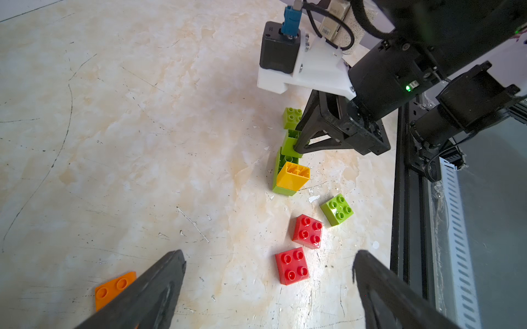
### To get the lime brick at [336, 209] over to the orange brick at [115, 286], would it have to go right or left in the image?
Left.

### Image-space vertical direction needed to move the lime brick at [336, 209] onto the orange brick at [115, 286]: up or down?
Down.

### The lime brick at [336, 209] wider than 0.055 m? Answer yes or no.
No.

